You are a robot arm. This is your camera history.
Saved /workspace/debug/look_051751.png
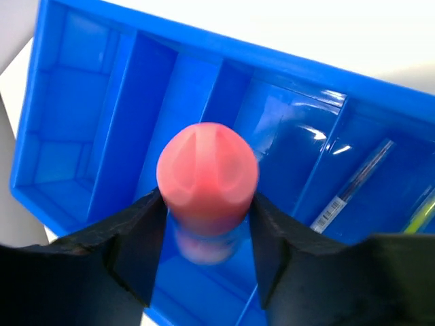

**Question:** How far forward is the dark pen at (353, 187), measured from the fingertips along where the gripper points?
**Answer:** 2.9 centimetres

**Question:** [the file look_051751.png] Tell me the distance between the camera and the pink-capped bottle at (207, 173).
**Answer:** 10.6 centimetres

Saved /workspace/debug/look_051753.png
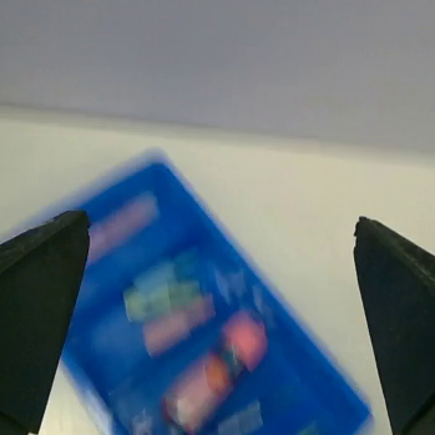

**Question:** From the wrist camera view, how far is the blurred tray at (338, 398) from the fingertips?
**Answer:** 39.0 centimetres

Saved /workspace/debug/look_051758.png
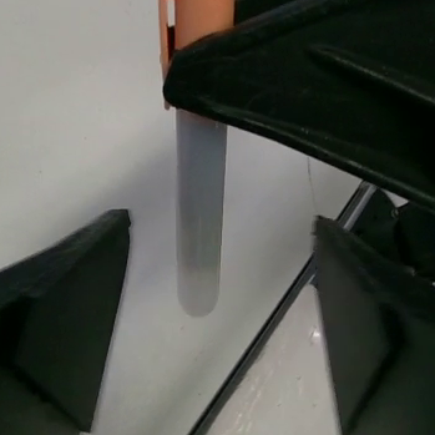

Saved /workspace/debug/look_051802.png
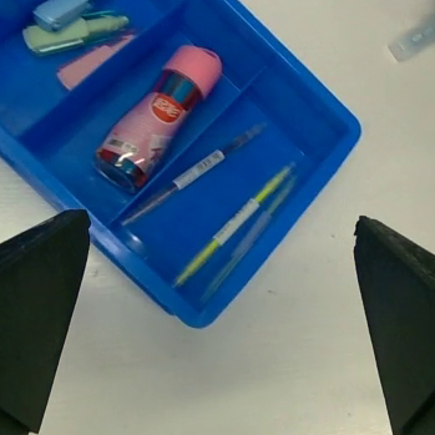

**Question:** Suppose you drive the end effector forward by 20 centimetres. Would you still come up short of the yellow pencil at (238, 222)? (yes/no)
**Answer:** no

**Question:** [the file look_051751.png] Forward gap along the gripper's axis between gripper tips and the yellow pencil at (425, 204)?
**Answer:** 1.2 centimetres

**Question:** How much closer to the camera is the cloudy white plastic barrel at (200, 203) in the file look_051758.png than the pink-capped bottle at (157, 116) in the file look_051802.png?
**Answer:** 22.6 centimetres

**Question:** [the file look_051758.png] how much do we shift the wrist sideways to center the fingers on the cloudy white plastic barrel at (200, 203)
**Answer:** left: 0.4 centimetres

